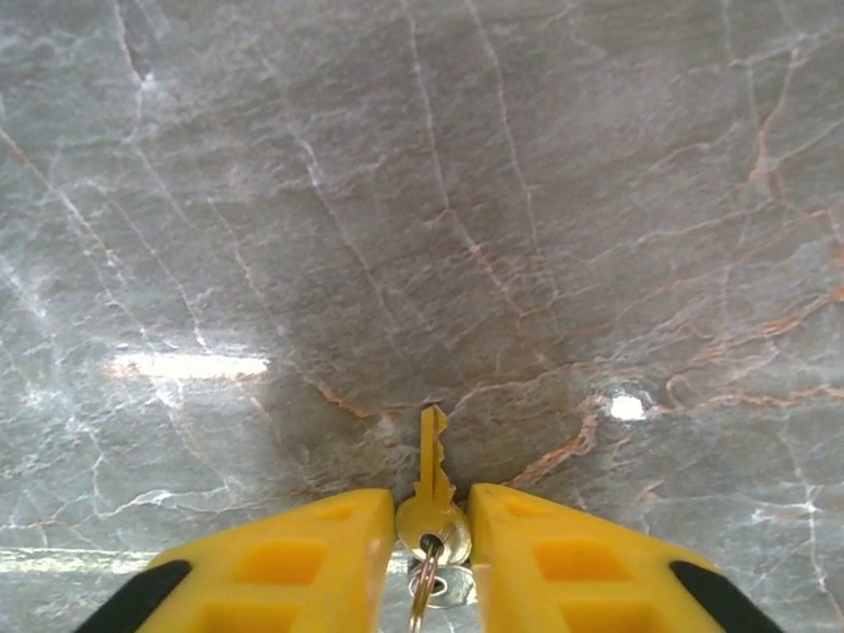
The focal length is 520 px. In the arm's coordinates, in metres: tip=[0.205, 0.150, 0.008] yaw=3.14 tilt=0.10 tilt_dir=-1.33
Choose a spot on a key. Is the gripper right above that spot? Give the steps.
Key: pixel (431, 450)
Where the gripper would land: (429, 506)
Offset right in the image ~ 0.000 m
Offset up in the image ~ 0.014 m
Image right, in the arm's axes = (cos(yaw), sin(yaw)) = (cos(3.14), sin(3.14)) = (-1.000, 0.002)
Image up, in the arm's axes = (-sin(yaw), cos(yaw)) = (-0.002, -1.000)
Move = offset right * image right + offset up * image up = 0.000 * (-1.000, 0.002) + 0.014 * (-0.002, -1.000) = (0.000, -0.014) m
New position = tip + move = (0.205, 0.150) + (0.000, -0.014) = (0.205, 0.136) m
Length of the move = sqrt(0.000**2 + (-0.014)**2) = 0.014 m
Lined up (within 0.02 m)? 0.014 < 0.02, so yes
